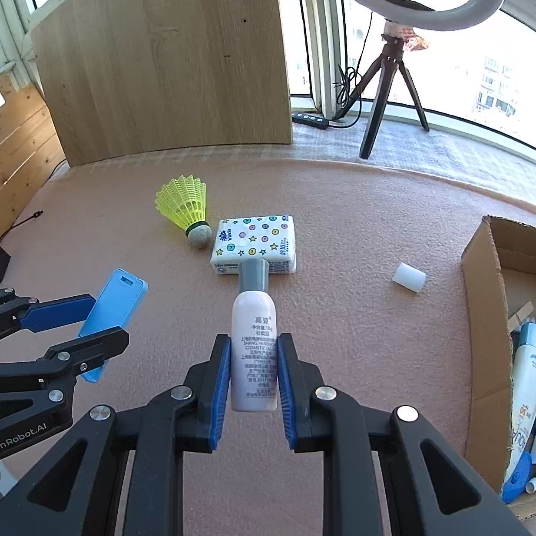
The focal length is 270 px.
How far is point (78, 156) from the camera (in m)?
0.497
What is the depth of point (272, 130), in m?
0.371
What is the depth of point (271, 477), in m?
0.156
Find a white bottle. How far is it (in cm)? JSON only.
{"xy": [255, 360], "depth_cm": 10.5}
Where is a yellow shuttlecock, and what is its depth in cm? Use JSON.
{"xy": [180, 199], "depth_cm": 27.7}
